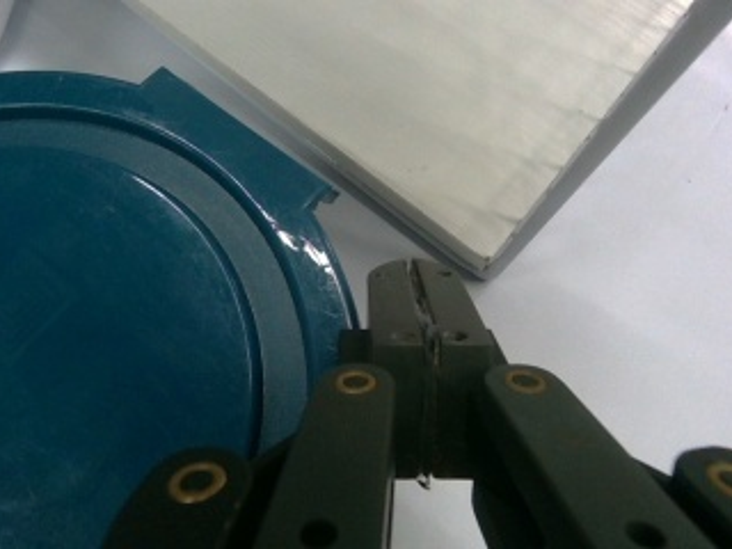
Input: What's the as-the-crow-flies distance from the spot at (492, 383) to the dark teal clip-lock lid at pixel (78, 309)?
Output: About 2.7 inches apart.
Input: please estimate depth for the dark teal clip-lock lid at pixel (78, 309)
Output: It's roughly 3.3 inches from the lens.
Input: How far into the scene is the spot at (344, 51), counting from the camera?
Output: Close to 7.1 inches.
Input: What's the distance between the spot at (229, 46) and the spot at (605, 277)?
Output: I'd say 6.2 inches.
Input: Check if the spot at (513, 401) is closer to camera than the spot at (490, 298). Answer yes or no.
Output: yes
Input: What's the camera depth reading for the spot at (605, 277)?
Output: About 6.8 inches.
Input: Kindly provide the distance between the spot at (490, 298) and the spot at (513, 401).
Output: My estimate is 4.2 inches.
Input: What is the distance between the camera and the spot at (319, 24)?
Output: It's roughly 7.3 inches from the lens.
